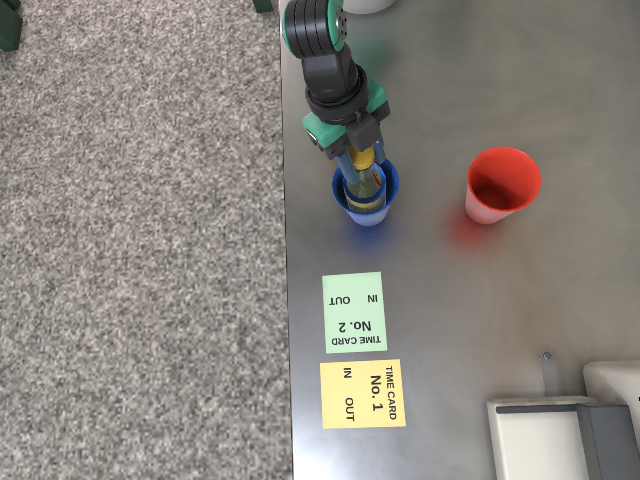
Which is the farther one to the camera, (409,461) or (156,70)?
(156,70)

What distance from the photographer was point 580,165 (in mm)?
629

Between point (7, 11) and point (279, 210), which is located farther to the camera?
point (7, 11)

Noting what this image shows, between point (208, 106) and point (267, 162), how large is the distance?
1.197 feet

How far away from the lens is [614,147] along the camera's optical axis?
628 millimetres

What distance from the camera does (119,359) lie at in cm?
157.3

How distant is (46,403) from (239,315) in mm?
764

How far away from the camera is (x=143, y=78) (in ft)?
6.11

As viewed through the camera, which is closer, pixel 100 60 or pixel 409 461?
pixel 409 461

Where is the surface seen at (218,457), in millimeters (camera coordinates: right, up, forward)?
(-333, -713, 1442)

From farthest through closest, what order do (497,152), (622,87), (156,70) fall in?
(156,70) > (622,87) > (497,152)

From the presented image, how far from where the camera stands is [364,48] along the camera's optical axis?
728 millimetres

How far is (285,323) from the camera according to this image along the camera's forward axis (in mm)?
1519

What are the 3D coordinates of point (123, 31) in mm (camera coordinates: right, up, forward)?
(-868, 921, 1943)

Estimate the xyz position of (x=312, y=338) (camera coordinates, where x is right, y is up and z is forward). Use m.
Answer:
(-0.011, -0.140, 0.623)

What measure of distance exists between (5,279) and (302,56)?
6.105 feet

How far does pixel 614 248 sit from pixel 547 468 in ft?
0.98

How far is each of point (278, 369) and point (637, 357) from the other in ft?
3.65

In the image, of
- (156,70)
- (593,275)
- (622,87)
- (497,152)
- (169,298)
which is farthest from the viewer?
(156,70)

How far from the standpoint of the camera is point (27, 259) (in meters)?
1.73

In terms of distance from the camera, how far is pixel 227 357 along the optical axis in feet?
4.98

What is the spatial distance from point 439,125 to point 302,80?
237mm

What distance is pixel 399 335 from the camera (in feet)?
1.99
